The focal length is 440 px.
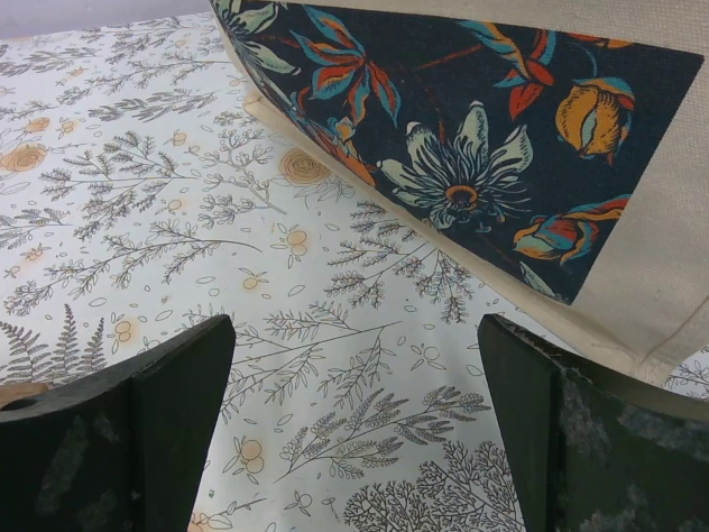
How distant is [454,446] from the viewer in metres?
0.214

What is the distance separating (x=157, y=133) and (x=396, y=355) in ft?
0.851

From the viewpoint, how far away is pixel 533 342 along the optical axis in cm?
11.2

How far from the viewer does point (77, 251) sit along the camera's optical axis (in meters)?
0.290

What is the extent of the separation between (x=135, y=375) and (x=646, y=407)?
0.318 feet

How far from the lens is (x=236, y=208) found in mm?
302

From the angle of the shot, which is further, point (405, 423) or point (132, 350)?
point (132, 350)

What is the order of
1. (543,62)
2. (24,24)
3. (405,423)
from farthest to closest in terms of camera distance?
1. (24,24)
2. (405,423)
3. (543,62)

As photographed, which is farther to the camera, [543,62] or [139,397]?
[543,62]

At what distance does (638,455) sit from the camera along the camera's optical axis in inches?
2.56

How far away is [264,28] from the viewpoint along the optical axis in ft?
0.608

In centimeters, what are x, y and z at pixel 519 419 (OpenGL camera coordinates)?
(4.3, -4.0, -11.3)

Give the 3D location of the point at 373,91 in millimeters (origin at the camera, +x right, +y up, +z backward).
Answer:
(8, 75, -188)

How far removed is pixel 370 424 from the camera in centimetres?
22.2

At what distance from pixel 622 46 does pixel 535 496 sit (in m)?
0.132

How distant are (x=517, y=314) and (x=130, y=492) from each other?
0.214m

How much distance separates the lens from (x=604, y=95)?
14.4cm

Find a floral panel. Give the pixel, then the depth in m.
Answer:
[477, 131], 0.177 m
